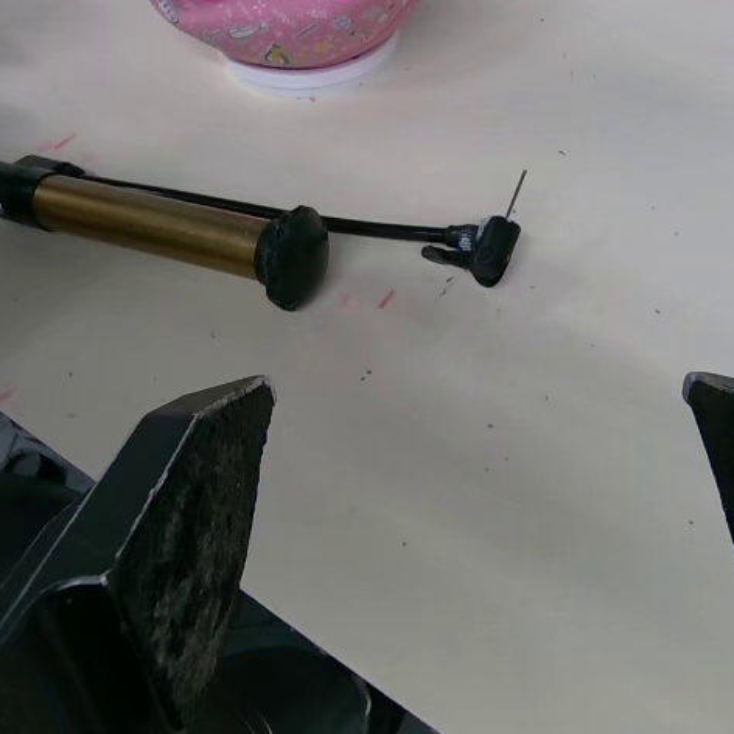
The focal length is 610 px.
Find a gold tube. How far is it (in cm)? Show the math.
Location: (209, 237)
Opposite edges: (141, 250), (155, 194)
Apparent span = √((155 - 141)² + (250 - 194)²) = 58 px
True span ≈ 2.6 cm
Distance from the camera = focal length × true span / apparent span = 610 × 2.6 / 58 = 27.3 cm
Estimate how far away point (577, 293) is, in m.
0.265
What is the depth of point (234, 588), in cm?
8.2
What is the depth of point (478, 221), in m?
0.290
